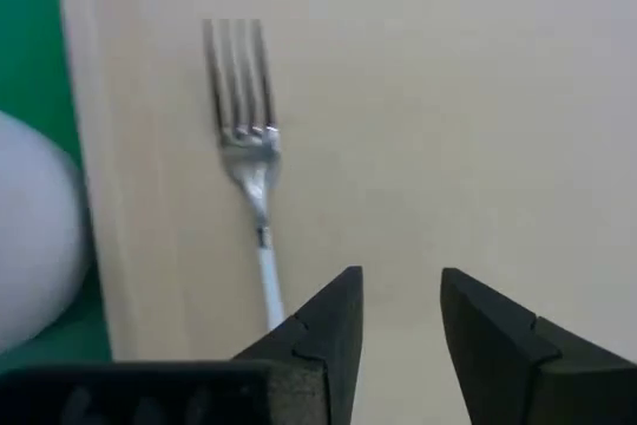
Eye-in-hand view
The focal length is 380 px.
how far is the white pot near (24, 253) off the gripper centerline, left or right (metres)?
left 0.136 m
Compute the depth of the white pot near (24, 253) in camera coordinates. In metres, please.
approx. 0.137 m
